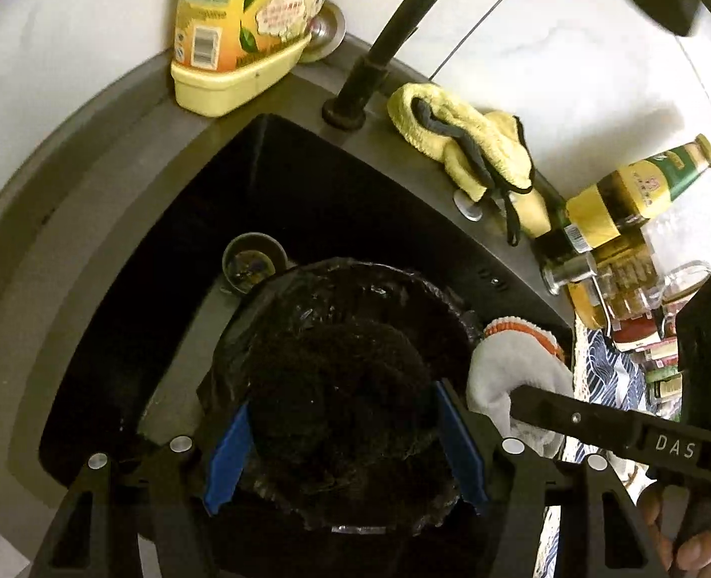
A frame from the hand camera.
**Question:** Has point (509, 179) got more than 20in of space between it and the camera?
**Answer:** Nope

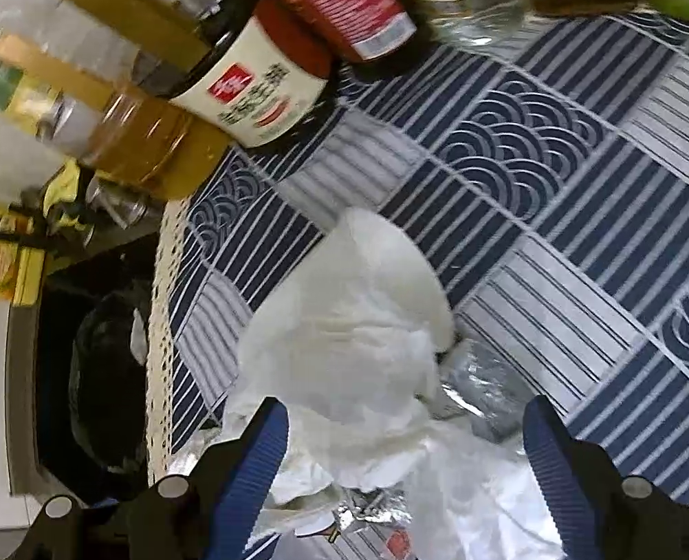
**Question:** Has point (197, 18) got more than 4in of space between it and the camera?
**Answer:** Yep

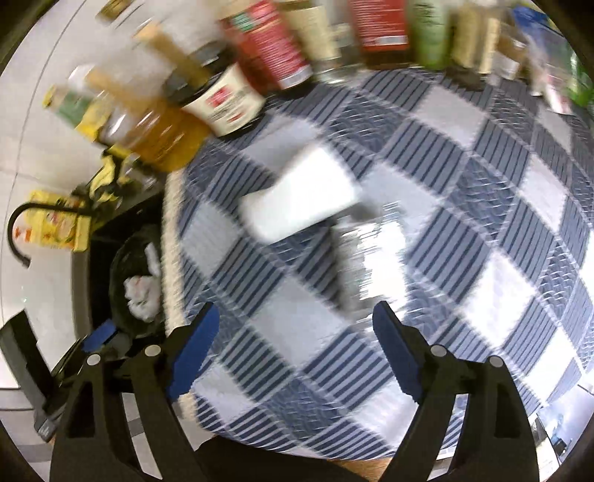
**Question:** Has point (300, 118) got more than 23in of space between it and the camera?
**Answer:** Nope

